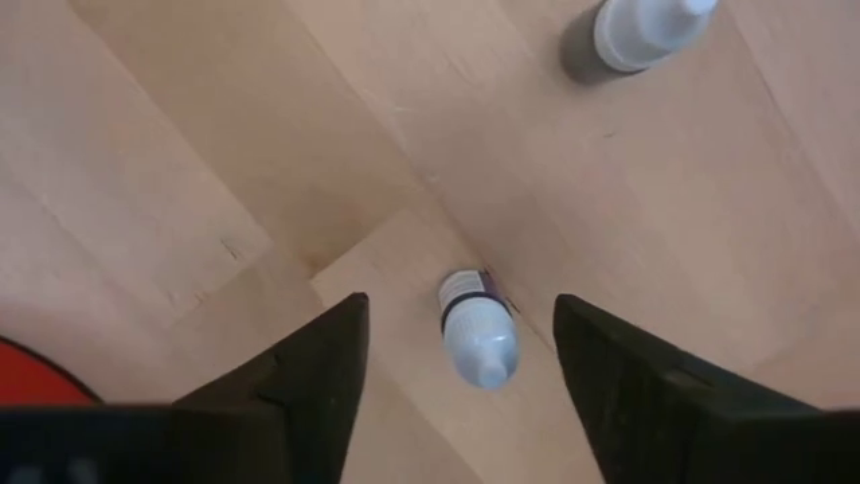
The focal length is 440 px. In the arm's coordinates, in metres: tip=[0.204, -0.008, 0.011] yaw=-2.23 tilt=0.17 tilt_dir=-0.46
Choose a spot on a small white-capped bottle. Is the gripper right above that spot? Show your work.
Small white-capped bottle: pixel (479, 330)
Spot straight below the gripper: (470, 316)
Offset right in the image ≈ 0.001 m
Offset up in the image ≈ 0.002 m
Image right, in the arm's axes = (cos(yaw), sin(yaw)) = (cos(-2.23), sin(-2.23)) = (-0.612, -0.790)
Image up, in the arm's axes = (-sin(yaw), cos(yaw)) = (0.790, -0.612)
Move = offset right · image right + offset up · image up = 0.001 · (-0.612, -0.790) + 0.002 · (0.790, -0.612) = (0.001, -0.002) m
Goal = tip + move = (0.204, -0.008) + (0.001, -0.002) = (0.205, -0.010) m
Distance to move = √(0.001² + (-0.002)²) = 0.002 m
Lined up (within 0.02 m)? 0.002 < 0.02, so yes
